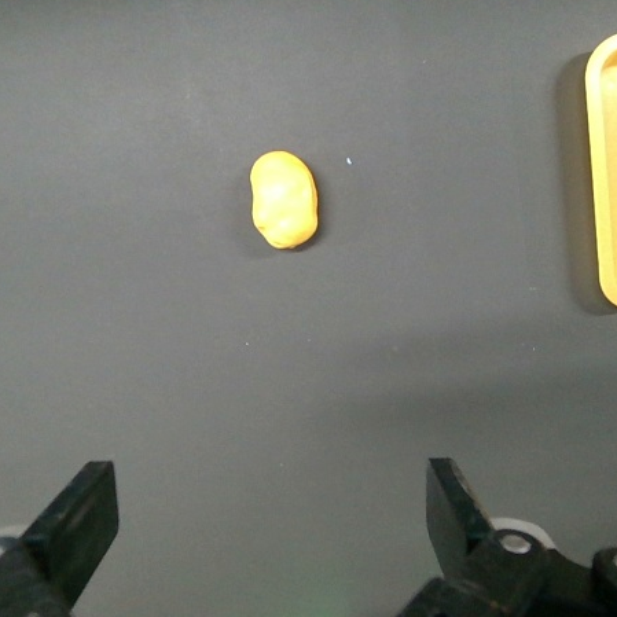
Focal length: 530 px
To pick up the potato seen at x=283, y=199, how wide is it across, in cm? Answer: About 6.4 cm.
